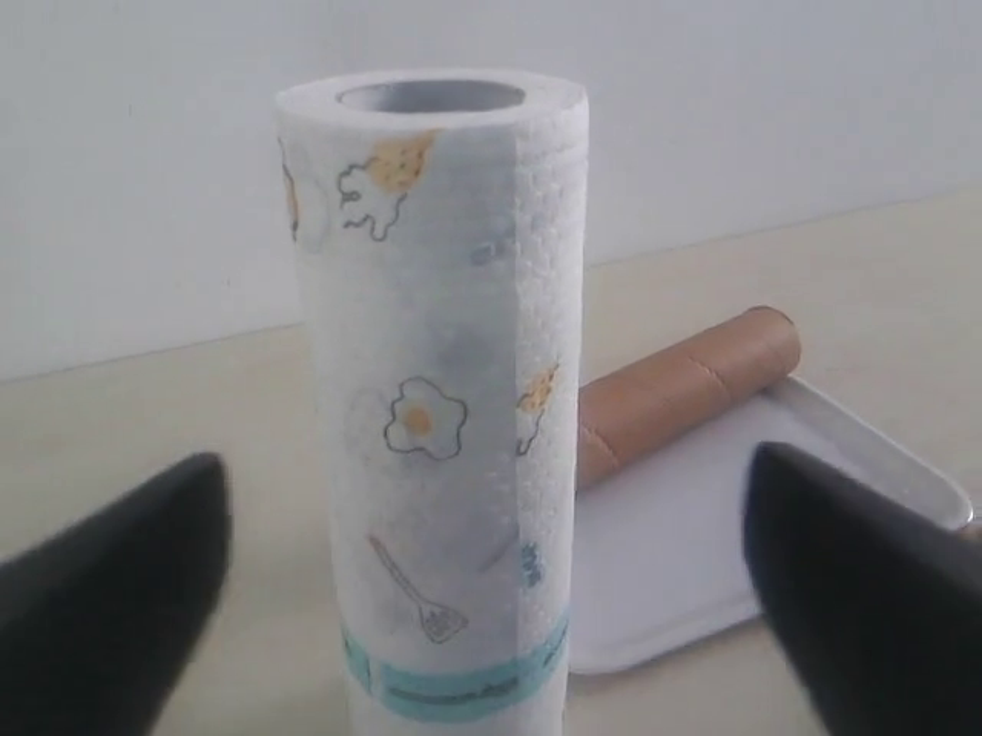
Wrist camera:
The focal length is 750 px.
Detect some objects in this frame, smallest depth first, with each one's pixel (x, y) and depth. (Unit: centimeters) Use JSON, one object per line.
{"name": "white paper towel roll", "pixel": [436, 216], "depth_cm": 17.0}
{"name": "white tray", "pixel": [659, 568], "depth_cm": 37.3}
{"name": "brown cardboard tube", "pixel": [628, 414], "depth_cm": 42.9}

